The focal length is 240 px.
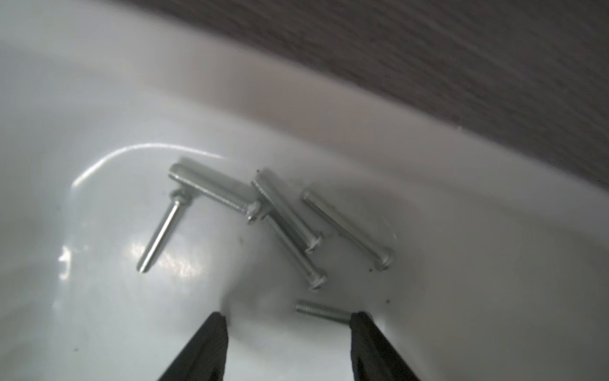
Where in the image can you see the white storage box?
(445, 199)

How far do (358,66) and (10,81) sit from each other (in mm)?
110

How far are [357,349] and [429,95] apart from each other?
0.298 ft

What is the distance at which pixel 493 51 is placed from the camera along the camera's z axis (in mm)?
91

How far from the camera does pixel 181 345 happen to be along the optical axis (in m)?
0.097

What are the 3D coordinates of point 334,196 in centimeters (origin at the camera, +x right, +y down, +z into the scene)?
(1.1, 0.2, 9.4)

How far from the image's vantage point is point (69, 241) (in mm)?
82

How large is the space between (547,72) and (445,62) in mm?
42

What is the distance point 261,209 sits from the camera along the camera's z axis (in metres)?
0.089

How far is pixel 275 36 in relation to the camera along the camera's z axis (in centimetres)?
7.9

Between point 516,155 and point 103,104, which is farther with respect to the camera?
point 516,155

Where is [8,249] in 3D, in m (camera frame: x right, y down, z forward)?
(-0.103, 0.019, 0.079)

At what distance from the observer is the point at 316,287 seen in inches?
3.93

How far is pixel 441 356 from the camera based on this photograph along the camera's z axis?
11.9 cm

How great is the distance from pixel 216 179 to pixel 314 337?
0.075 metres

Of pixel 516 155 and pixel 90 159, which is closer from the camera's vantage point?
pixel 90 159

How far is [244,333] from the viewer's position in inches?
3.96
